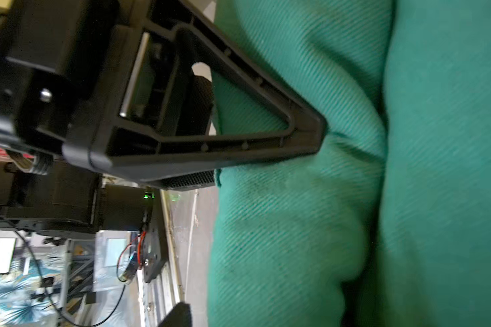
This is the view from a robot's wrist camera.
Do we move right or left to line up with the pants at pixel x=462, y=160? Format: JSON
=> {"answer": "right"}
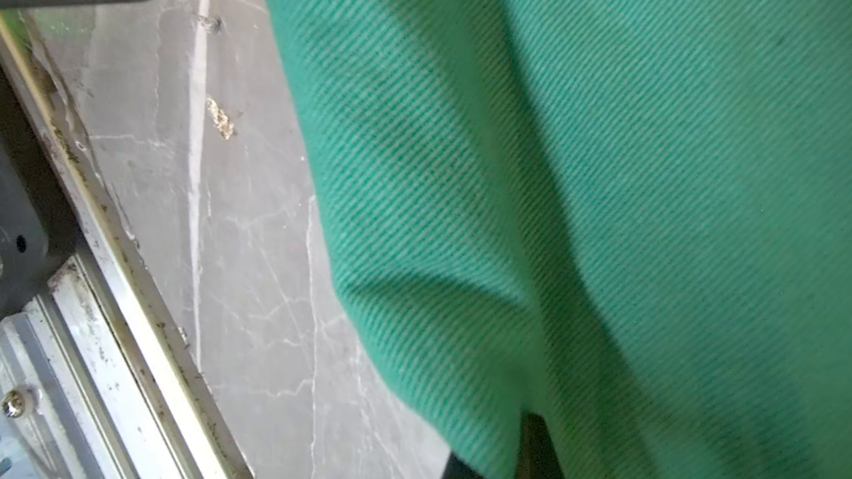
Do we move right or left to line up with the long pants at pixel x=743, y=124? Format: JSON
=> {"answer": "right"}
